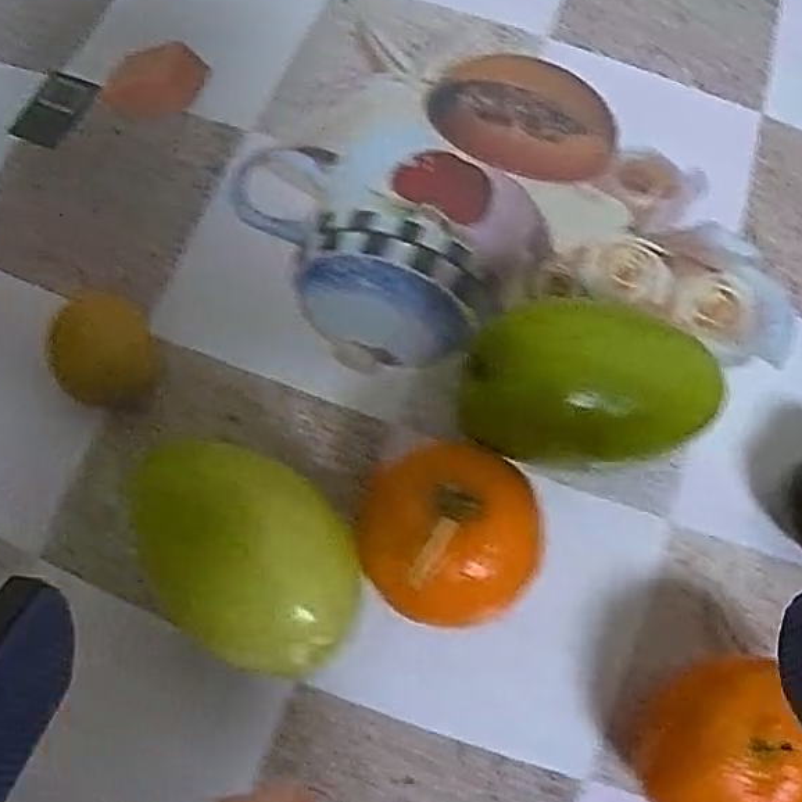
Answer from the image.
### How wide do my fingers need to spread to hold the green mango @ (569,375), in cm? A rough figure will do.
3cm

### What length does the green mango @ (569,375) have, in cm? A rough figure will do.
6cm

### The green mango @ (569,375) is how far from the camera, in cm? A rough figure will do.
16cm

